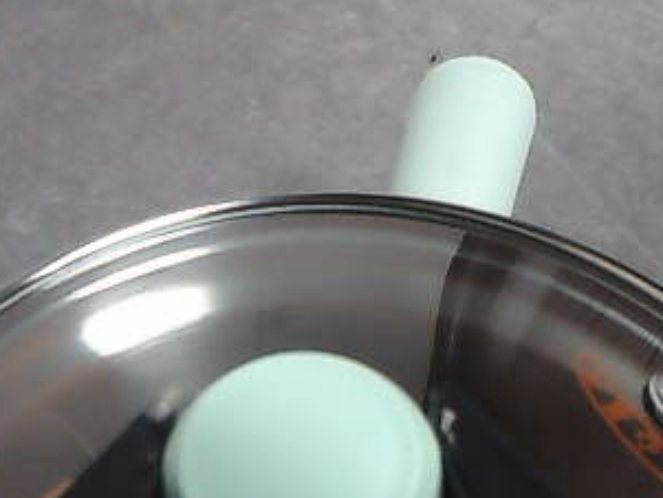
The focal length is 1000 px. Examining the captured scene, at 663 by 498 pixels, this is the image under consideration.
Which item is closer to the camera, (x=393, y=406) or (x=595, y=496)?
(x=393, y=406)

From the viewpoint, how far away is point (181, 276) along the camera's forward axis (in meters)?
0.188

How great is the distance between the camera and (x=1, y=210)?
1.265 feet

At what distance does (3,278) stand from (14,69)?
0.405 ft

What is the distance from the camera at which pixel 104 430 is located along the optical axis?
17.9cm

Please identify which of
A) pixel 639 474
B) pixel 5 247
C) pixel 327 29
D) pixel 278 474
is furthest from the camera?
pixel 327 29

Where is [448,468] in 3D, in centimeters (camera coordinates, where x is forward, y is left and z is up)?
(10.1, -1.1, -2.2)

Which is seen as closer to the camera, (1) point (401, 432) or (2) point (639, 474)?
(1) point (401, 432)

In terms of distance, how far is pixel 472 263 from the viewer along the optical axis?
0.186 meters

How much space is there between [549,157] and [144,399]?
0.256 m

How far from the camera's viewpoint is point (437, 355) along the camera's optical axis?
7.27 inches

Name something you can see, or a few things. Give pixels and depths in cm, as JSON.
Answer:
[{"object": "lid", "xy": [221, 283], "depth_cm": 18.9}]

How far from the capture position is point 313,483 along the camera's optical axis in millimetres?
103

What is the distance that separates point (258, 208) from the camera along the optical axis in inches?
7.61

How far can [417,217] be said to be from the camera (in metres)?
0.190

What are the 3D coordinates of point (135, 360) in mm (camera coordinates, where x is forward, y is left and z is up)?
(183, 36, -20)

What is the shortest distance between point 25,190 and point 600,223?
22.2 cm

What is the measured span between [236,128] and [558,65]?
5.67 inches
